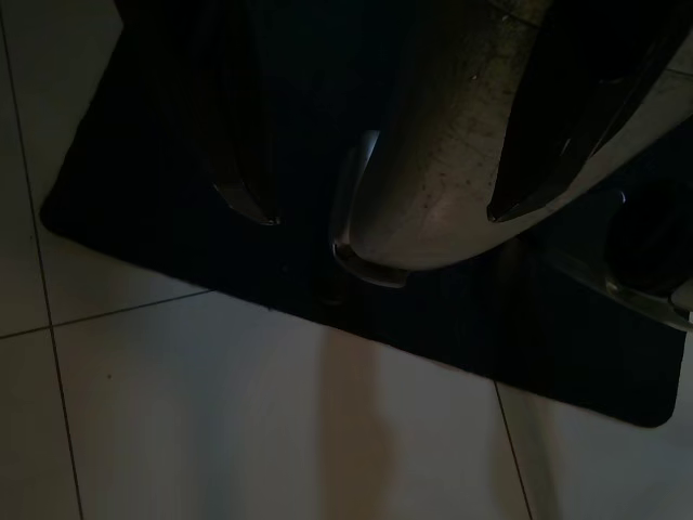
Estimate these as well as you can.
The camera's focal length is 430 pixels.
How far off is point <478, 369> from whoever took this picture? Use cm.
It's roughly 63.7 cm from the lens.

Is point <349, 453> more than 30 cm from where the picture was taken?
Yep

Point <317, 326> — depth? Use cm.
Its depth is about 60.7 cm.

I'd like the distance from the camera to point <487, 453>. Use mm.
It's about 627 mm away.

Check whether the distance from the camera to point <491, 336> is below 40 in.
Yep

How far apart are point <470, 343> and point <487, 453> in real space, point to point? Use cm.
approx 16.1 cm

